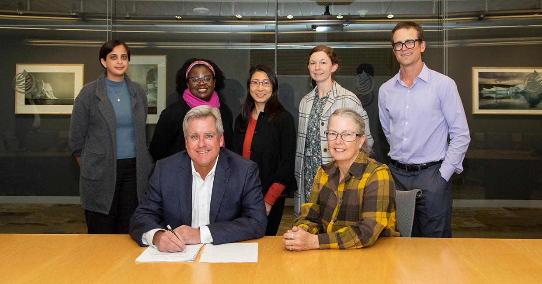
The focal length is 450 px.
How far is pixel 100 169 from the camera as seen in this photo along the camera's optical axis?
3.35m

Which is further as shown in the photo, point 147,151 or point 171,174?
point 147,151

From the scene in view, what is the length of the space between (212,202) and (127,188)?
4.43 feet

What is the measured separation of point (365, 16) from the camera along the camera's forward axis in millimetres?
4957

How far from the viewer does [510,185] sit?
16.2 feet

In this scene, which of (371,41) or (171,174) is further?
(371,41)

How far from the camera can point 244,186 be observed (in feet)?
7.88

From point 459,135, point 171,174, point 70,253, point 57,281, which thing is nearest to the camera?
point 57,281

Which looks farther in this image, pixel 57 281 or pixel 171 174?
pixel 171 174

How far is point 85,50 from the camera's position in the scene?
499cm

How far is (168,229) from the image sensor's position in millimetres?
2199

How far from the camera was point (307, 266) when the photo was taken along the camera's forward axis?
5.86ft

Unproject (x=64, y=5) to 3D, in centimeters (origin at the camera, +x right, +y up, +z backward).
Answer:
(-229, 151, -501)

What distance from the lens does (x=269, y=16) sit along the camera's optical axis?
497cm

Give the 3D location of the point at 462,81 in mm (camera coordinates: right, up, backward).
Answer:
(2067, 657, -4867)

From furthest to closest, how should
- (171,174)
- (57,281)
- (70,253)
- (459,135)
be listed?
(459,135), (171,174), (70,253), (57,281)

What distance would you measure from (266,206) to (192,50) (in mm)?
2421

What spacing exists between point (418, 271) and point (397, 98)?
1.75 meters

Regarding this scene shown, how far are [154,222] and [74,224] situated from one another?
10.7 ft

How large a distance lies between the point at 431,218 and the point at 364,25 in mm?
2595

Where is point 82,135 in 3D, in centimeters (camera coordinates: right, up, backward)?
(-143, 5, -343)

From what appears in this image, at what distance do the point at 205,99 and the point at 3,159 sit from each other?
291cm

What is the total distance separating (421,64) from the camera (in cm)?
317
